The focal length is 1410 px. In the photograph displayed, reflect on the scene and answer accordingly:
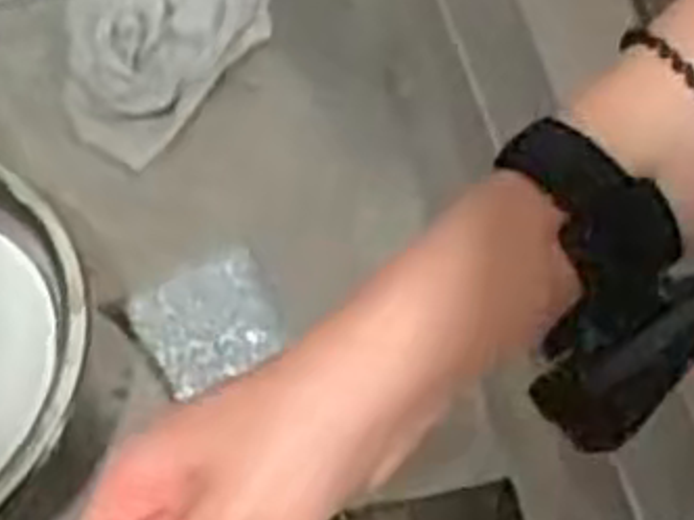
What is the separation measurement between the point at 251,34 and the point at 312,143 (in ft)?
0.262

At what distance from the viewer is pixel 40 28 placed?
90.0cm

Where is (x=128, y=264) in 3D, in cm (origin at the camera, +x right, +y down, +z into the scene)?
(-12.8, 0.2, 81.6)

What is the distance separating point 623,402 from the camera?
0.473 meters

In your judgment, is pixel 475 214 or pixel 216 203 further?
pixel 216 203

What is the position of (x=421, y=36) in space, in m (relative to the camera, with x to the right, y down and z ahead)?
(0.047, -0.144, 0.929)

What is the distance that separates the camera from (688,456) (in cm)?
68.8

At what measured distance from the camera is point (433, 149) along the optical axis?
0.905 m

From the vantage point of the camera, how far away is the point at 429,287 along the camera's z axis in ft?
1.380

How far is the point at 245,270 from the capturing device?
78.5cm

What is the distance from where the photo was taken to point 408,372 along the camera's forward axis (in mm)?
418

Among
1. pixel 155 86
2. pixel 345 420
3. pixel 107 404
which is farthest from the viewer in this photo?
pixel 155 86

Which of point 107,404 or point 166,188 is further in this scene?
point 166,188

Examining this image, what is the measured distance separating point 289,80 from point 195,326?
8.07 inches

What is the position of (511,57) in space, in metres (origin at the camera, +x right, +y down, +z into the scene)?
(0.103, -0.128, 0.910)

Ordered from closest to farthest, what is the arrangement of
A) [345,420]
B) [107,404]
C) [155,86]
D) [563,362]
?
[345,420] < [563,362] < [107,404] < [155,86]

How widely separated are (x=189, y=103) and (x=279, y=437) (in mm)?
475

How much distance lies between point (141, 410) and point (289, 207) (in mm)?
176

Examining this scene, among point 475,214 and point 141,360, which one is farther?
point 141,360

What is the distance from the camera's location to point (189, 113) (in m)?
0.865

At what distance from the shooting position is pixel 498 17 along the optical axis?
0.929 metres

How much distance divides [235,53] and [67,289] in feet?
0.849

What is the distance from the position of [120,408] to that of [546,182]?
396 mm
